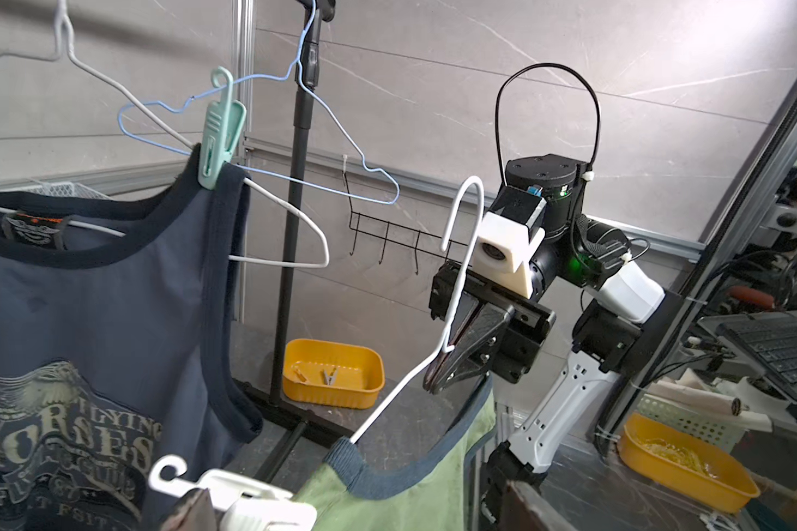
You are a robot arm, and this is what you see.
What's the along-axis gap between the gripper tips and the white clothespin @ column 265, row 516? Around 39 mm to go.
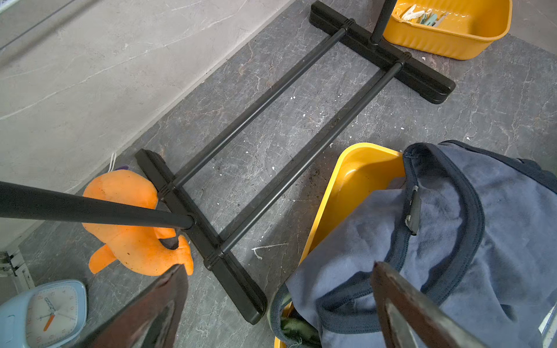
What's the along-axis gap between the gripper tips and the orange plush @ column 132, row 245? Around 176 mm to go.
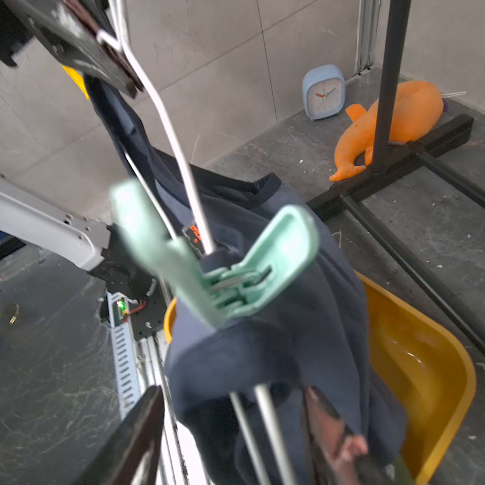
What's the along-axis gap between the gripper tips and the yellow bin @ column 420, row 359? Around 188 mm to go.
